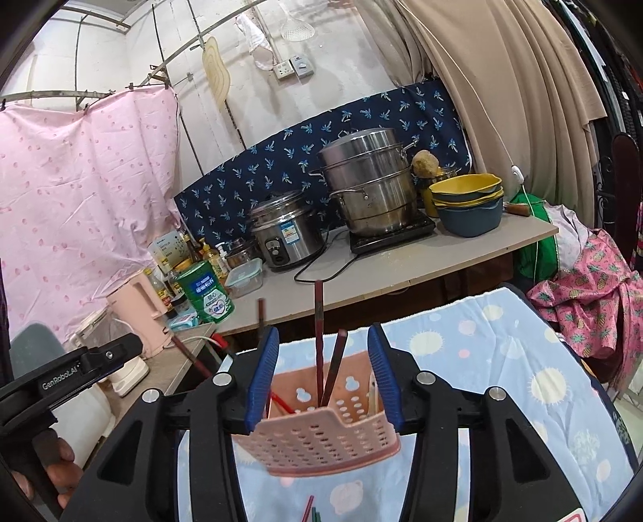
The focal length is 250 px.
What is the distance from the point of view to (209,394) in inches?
2.60

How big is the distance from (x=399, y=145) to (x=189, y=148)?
1099mm

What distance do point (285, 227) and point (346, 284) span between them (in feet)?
1.079

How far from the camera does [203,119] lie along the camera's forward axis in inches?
40.92

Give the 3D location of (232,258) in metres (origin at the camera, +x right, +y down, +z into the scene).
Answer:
(-0.409, -0.052, 1.073)

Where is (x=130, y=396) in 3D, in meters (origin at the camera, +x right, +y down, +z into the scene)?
(-0.507, 0.332, 0.442)

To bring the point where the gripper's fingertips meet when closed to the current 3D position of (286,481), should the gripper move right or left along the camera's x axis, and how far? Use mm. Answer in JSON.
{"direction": "left", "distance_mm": 50}

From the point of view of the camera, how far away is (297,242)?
88.2 centimetres

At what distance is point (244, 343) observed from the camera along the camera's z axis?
0.707 meters

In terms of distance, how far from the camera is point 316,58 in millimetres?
889

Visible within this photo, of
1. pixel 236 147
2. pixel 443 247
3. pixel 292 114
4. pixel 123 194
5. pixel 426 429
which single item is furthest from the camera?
pixel 236 147

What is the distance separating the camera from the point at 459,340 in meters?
0.366

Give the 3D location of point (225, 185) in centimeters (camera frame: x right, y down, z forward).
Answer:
(-47.0, -40.5, 108.8)

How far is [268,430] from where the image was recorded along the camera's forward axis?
201 mm

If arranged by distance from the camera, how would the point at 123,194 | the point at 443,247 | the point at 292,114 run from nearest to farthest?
the point at 443,247, the point at 123,194, the point at 292,114

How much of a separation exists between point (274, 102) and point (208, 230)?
2.435 ft

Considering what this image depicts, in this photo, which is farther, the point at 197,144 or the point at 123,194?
the point at 197,144

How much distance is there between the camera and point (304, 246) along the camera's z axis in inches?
35.45

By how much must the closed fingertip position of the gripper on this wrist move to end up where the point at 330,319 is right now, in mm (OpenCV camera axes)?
(19, 103, 566)

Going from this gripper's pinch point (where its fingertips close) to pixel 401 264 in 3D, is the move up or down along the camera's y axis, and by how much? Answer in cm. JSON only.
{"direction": "up", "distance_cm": 5.2}

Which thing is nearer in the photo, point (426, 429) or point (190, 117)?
point (426, 429)

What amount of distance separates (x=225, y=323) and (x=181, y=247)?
66.3 centimetres

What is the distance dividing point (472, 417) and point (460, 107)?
3.578 feet

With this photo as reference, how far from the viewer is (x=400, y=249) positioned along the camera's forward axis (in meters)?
0.738

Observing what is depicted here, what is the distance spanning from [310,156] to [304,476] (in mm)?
1076

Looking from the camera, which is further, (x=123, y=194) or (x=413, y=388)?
(x=123, y=194)

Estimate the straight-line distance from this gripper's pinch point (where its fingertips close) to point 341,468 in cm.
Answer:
23.8
